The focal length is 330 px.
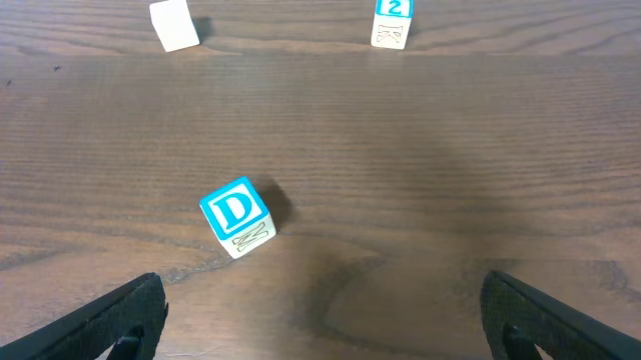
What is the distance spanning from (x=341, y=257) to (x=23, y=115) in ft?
0.889

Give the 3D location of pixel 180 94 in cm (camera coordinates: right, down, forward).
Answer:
(-11.1, -6.8, 26.2)

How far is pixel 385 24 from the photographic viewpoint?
0.268 metres

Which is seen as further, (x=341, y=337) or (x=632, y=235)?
(x=632, y=235)

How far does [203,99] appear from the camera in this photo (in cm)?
25.9

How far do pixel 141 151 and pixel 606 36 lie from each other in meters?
0.406

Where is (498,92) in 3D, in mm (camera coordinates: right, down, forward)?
(144, -69, 257)

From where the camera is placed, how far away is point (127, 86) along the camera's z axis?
0.879ft

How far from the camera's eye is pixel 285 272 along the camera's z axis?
0.190 m

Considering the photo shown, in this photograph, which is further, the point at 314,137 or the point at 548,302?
the point at 314,137

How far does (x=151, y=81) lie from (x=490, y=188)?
0.274m

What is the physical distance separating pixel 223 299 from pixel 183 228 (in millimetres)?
53

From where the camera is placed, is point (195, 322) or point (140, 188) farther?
point (140, 188)

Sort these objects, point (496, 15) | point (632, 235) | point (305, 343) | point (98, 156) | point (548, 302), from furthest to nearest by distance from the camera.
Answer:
point (496, 15) > point (98, 156) > point (632, 235) > point (305, 343) > point (548, 302)

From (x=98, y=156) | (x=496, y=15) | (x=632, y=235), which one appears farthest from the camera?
(x=496, y=15)

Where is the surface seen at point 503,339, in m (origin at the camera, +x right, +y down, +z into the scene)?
(0.047, 0.041, 0.082)

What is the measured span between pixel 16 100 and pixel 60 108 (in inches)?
1.59

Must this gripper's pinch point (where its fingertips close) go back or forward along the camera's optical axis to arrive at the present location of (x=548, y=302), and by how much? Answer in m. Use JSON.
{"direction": "back", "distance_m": 0.022}

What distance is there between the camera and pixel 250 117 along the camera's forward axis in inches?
9.78

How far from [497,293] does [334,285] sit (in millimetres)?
110

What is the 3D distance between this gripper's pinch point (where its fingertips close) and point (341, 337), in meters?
0.092

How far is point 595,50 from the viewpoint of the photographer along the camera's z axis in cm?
28.1

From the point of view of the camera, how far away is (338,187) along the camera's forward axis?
21.7cm

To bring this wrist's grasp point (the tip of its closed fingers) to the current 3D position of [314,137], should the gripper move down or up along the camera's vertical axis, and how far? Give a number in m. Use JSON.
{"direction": "up", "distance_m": 0.065}

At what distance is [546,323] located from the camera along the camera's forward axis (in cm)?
6.7

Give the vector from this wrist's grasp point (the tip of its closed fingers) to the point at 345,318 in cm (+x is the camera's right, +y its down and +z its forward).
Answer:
(1.5, 4.1, 8.2)

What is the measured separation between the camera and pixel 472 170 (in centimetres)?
22.2
